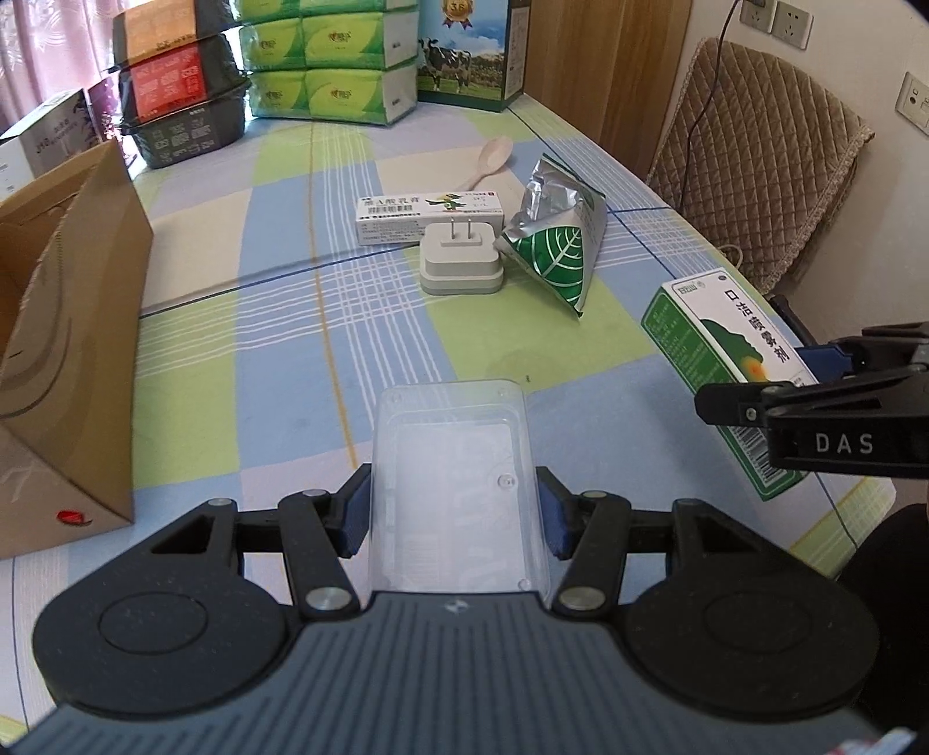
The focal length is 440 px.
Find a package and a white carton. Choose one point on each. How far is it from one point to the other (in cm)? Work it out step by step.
Package: at (472, 53), depth: about 49.1 cm
White carton: at (382, 218), depth: about 33.7 cm
Difference in the image plane: about 32.8 cm
Depth difference = 49.1 - 33.7 = 15.4 cm
Straight-line distance = sqrt(difference in the image plane^2 + depth difference^2) = sqrt(32.8^2 + 15.4^2) = 36.2 cm
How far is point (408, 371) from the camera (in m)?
0.28
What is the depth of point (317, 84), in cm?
48.0
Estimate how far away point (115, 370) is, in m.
0.23
